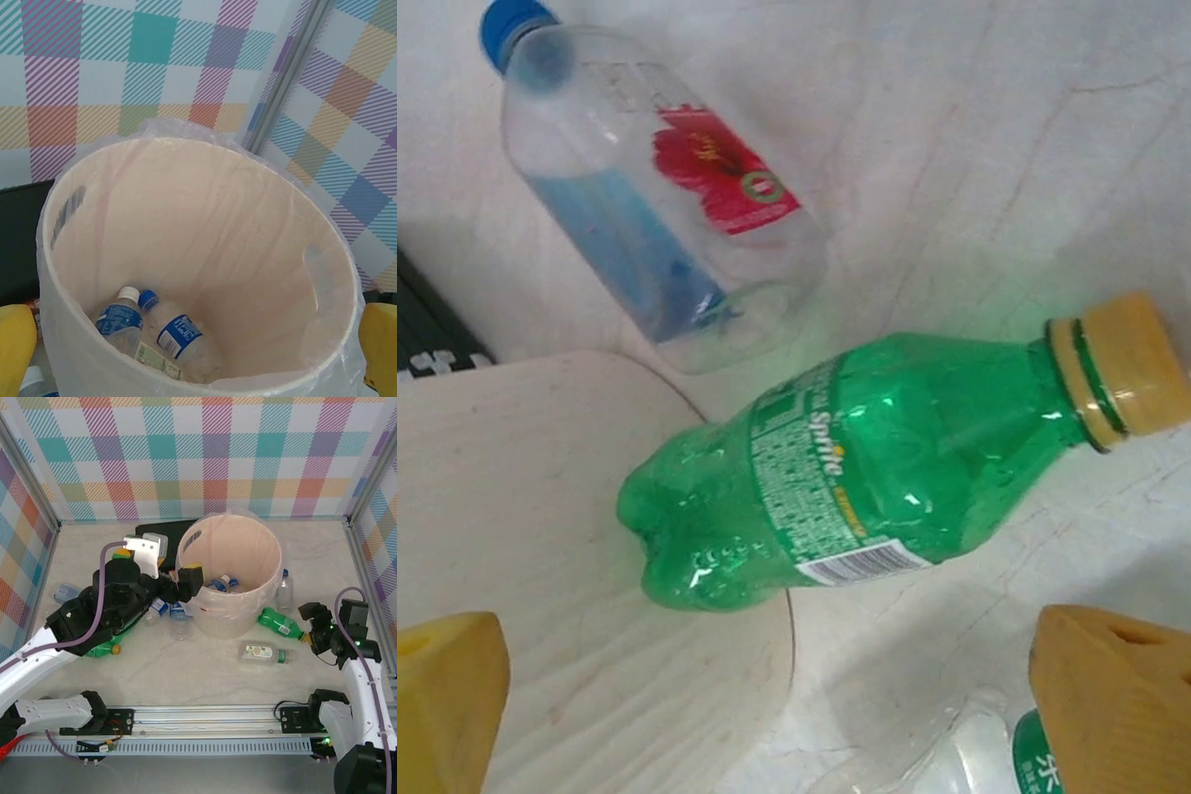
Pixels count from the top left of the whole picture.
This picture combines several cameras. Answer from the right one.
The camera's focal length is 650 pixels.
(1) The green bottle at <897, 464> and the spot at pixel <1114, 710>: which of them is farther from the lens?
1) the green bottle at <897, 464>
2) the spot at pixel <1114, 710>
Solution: 1)
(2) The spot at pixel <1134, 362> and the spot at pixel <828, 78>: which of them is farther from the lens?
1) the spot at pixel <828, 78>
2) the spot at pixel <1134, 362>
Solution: 1)
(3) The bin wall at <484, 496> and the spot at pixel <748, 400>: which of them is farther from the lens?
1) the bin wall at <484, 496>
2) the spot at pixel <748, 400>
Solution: 2)
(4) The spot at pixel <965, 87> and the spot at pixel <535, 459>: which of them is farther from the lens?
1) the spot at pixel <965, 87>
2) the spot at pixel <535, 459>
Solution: 2)
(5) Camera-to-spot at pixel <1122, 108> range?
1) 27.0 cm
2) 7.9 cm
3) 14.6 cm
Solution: 3)
